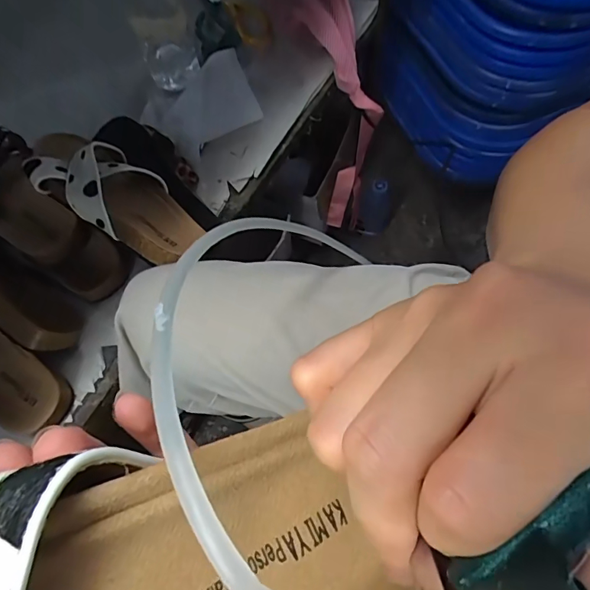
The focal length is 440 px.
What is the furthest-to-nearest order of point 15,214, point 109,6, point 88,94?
1. point 88,94
2. point 109,6
3. point 15,214

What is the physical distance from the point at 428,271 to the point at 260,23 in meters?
0.44

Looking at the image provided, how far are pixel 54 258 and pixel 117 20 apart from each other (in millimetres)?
305

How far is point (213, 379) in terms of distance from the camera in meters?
0.37

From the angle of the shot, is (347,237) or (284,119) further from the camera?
(347,237)

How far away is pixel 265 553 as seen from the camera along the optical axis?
136mm

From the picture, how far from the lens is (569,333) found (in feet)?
0.29

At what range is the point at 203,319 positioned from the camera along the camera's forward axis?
0.35m

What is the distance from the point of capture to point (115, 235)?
437 mm

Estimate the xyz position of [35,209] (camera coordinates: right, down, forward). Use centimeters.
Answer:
(-28.5, -9.4, 48.1)

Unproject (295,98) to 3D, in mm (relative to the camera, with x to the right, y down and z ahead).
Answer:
(1, -266, 593)

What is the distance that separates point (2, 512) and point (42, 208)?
466 millimetres

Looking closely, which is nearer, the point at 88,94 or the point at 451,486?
the point at 451,486

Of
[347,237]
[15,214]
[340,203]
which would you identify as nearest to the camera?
[15,214]

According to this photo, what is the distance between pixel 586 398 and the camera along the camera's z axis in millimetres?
82

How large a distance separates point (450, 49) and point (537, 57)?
173 mm

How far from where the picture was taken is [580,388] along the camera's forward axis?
0.08m

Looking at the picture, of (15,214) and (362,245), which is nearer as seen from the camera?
(15,214)

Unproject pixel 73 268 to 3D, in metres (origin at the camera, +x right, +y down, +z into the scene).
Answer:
(-0.240, -0.029, 0.476)

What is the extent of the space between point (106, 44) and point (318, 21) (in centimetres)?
27.3

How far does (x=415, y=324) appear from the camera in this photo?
0.12 meters

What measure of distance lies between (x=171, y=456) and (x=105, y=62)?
0.62m

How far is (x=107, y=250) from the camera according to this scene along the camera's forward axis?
49.1 cm
